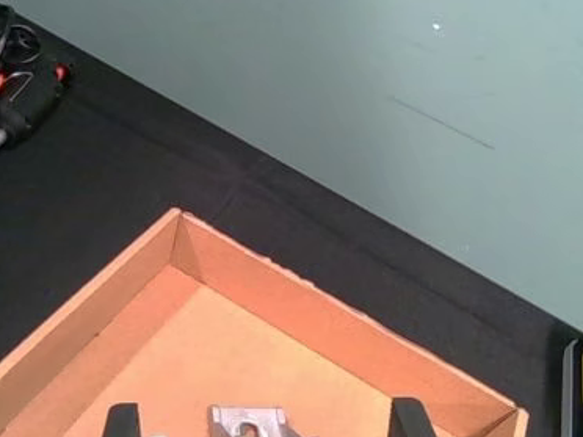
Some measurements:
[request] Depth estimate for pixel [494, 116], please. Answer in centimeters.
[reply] around 65.1 centimeters
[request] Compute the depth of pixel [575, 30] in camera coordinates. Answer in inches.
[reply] around 22.8 inches
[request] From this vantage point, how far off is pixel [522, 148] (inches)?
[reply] around 25.7 inches
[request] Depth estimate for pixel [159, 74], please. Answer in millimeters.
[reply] around 821 millimeters
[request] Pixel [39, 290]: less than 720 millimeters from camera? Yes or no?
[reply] yes
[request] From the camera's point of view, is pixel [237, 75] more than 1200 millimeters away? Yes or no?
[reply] no
